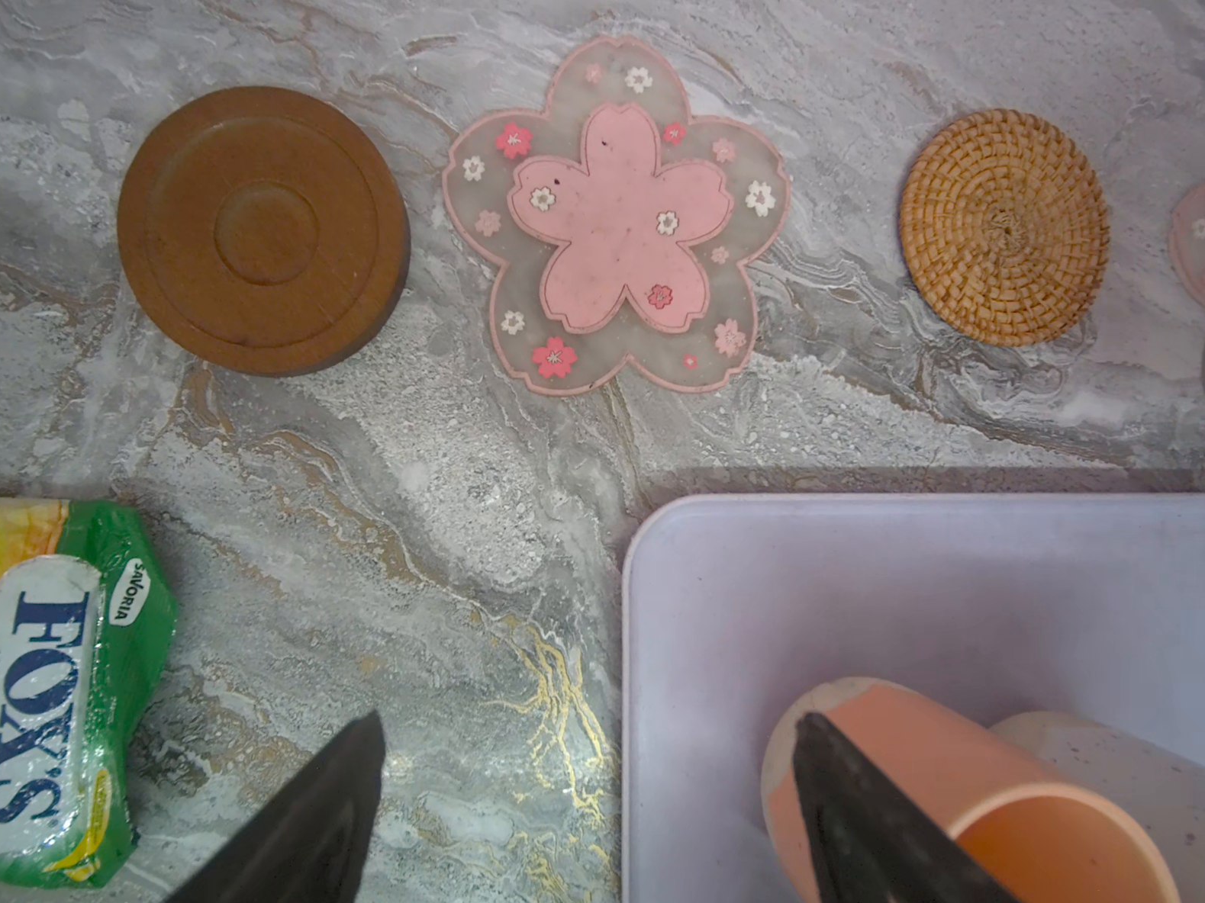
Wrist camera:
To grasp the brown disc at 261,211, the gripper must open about eleven centimetres.
